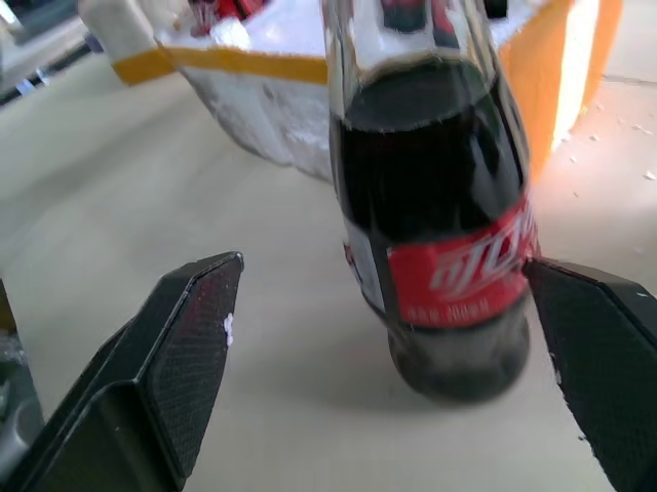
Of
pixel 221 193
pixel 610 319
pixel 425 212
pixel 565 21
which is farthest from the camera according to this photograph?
pixel 221 193

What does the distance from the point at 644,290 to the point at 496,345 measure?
70mm

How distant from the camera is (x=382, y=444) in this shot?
6.37 inches

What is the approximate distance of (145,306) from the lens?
7.0 centimetres

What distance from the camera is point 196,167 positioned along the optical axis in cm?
34.4

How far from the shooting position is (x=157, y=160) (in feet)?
1.24

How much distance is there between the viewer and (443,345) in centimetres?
13.1

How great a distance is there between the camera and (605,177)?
7.95 inches

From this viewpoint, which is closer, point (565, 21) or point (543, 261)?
point (543, 261)

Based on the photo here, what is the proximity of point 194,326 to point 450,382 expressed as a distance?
117mm

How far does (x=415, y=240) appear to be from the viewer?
0.10 metres

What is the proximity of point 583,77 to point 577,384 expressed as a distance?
0.640 ft

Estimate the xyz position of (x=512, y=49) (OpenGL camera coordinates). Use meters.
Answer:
(0.069, 0.072, -0.146)

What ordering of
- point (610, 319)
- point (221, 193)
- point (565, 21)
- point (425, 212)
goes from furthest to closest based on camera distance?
point (221, 193)
point (565, 21)
point (425, 212)
point (610, 319)

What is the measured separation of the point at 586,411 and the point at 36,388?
0.959 feet

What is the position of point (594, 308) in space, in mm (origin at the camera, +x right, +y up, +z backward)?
(50, -12, -74)

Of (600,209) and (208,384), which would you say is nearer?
(208,384)

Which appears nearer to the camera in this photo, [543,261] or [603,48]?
[543,261]

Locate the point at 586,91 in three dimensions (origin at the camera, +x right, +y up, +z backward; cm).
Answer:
(14.6, 8.5, -22.2)

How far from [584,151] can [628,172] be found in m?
0.03

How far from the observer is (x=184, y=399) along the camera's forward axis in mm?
67

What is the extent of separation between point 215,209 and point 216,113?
7.0cm

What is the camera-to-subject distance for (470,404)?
16.0 centimetres
